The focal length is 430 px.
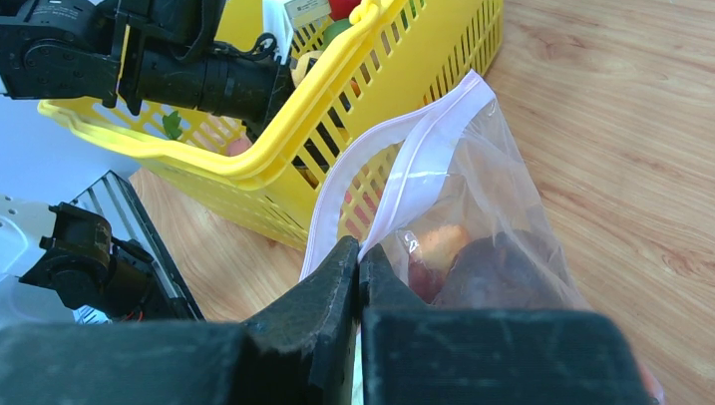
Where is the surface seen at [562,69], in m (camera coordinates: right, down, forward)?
(0.257, -0.166, 0.517)

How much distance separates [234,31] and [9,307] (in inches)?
20.83

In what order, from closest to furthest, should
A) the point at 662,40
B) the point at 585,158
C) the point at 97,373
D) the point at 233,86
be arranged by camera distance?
the point at 97,373 < the point at 233,86 < the point at 585,158 < the point at 662,40

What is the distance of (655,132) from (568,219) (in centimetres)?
13.7

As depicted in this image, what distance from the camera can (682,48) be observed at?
468mm

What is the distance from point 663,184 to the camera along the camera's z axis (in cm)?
39.1

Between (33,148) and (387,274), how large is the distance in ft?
2.58

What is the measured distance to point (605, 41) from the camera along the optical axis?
516 mm

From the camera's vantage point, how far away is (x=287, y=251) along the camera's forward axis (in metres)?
0.52

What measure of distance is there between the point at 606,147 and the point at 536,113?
9.1cm

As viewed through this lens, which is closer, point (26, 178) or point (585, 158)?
point (585, 158)

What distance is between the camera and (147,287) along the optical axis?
0.54 meters

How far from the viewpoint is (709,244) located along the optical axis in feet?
1.14

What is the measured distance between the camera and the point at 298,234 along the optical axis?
1.257ft

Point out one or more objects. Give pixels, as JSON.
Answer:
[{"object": "zip-top bag", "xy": [503, 208]}, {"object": "zipper", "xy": [416, 154]}]

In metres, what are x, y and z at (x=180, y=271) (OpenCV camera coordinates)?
(-0.229, 0.090, 0.567)

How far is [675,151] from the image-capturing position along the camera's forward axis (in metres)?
0.40

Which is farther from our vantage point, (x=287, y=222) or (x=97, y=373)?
(x=287, y=222)
